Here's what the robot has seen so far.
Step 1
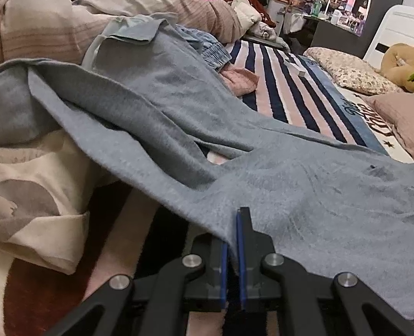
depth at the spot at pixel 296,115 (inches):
19.1
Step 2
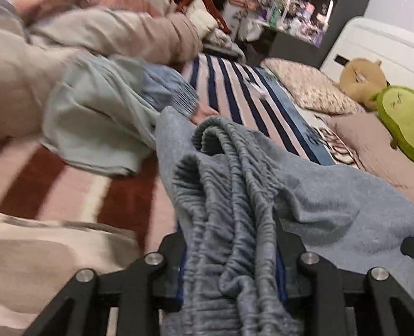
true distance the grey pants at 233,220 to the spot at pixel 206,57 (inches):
48.3
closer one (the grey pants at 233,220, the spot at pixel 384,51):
grey pants at 233,220
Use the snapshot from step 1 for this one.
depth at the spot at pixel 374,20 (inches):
41.1
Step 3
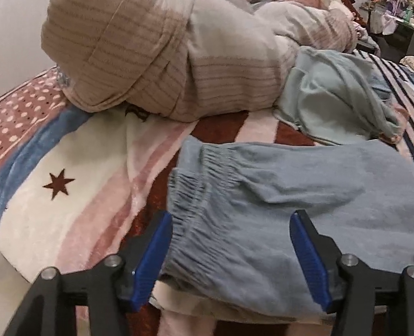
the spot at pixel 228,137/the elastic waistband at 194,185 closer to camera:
elastic waistband at 194,185
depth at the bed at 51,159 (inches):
12.7
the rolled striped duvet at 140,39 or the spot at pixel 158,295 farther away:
rolled striped duvet at 140,39
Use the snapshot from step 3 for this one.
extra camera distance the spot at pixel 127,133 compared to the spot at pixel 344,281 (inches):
11.9
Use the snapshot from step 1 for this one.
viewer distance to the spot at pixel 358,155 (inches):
14.1
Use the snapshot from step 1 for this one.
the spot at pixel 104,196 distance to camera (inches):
8.4
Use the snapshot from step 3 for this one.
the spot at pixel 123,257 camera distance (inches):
3.2
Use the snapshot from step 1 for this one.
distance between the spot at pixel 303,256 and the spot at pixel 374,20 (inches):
67.4
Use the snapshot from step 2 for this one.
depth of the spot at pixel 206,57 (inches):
45.7
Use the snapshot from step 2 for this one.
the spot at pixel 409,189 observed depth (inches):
18.0
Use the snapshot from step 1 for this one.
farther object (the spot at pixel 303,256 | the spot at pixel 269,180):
spot at pixel 269,180
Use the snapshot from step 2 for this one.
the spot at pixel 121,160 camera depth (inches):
14.2
